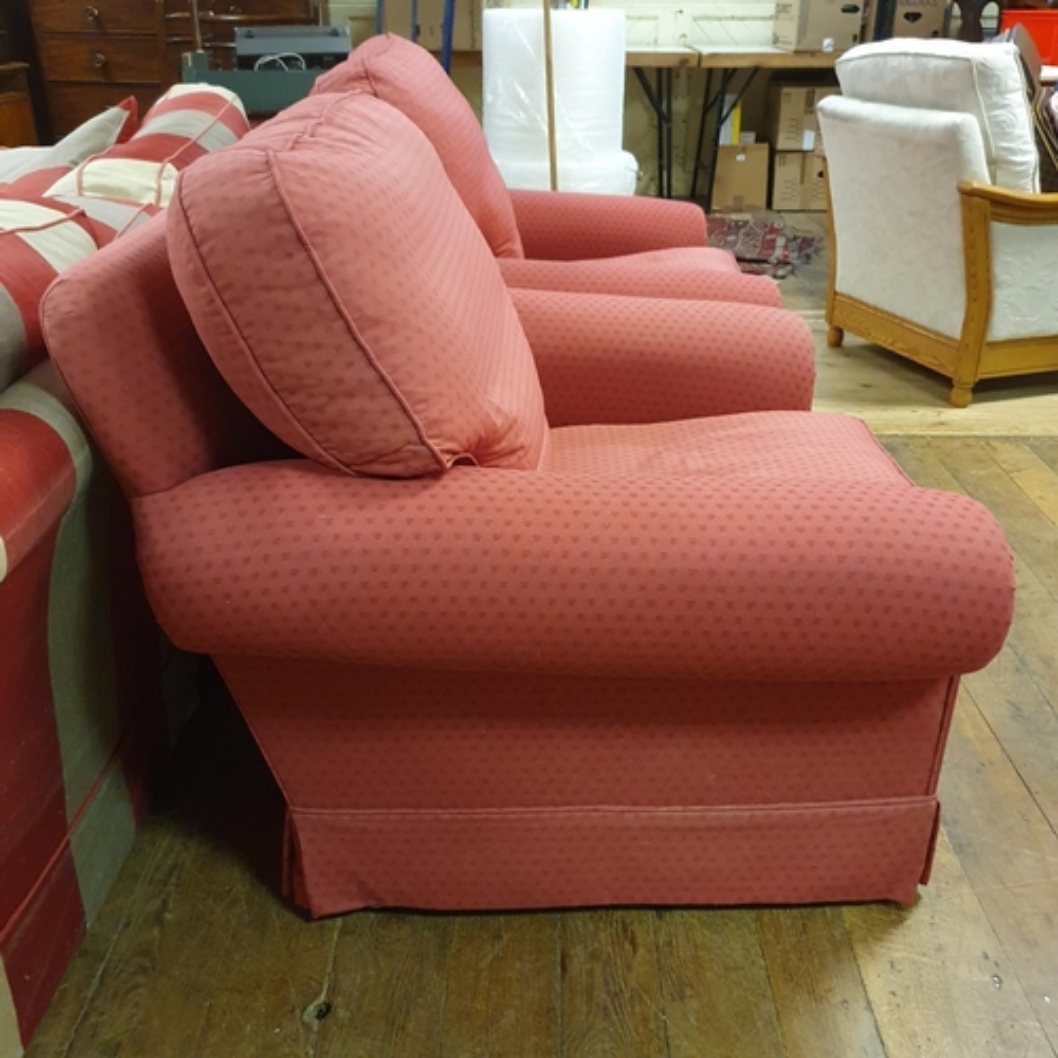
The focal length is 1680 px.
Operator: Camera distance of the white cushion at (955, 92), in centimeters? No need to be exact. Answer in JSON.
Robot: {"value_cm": 388}
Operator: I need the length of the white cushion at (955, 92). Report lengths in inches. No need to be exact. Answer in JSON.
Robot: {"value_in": 18}
